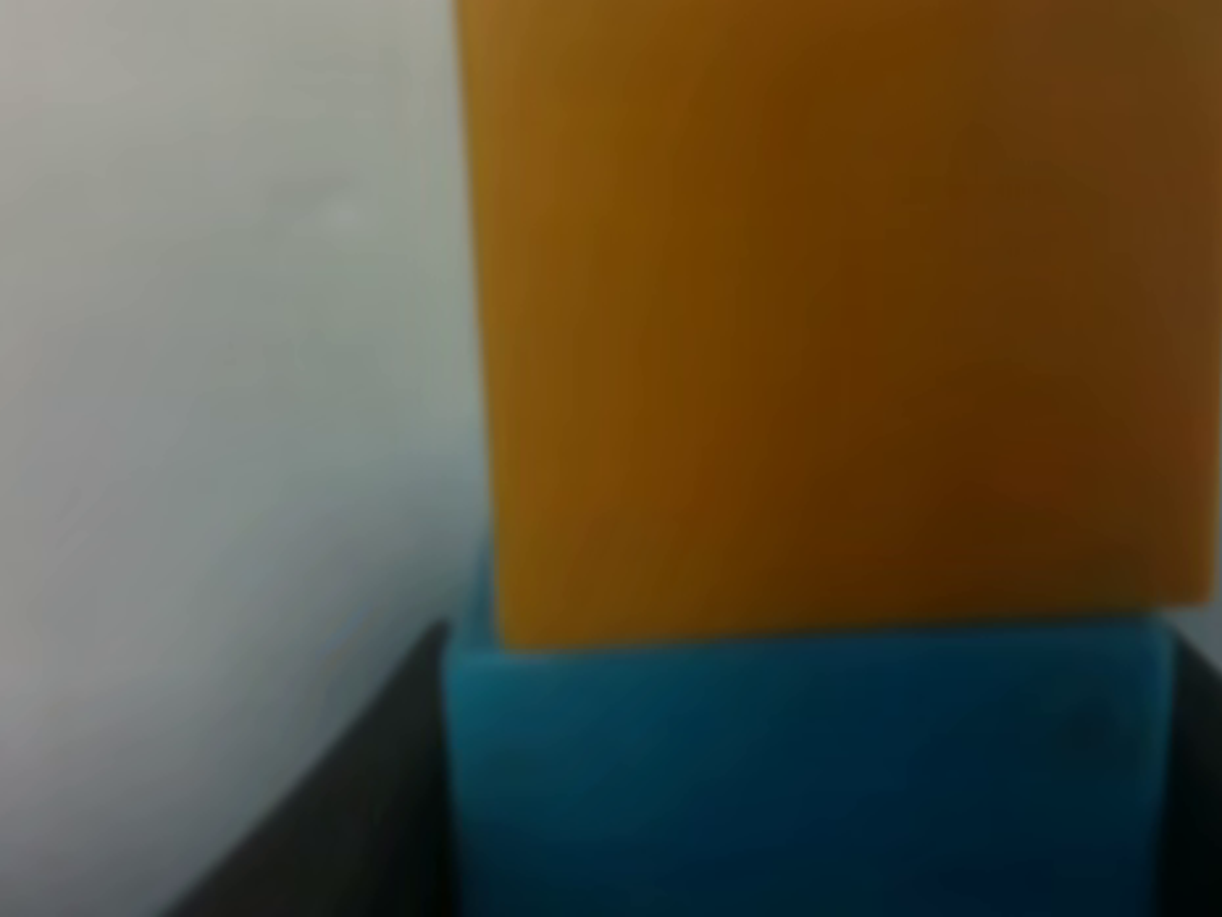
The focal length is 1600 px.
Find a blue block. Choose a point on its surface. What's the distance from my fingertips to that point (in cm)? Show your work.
Where the fingertips would meet: at (753, 687), depth ≈ 12.0 cm
Blue block: at (808, 755), depth ≈ 9.2 cm
Forward = object depth - fingertip depth = 9.2 - 12.0 = -2.8 cm
Right of the fingertips ≈ 0.3 cm
Down from the fingertips ≈ -0.3 cm
Total distance = sqrt(forward^2 + right^2 + down^2) = sqrt((-2.8)^2 + 0.3^2 + (-0.3)^2) = 2.8 cm
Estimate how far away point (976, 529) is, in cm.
8.5
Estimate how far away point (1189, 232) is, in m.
0.083
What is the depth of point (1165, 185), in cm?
8.2
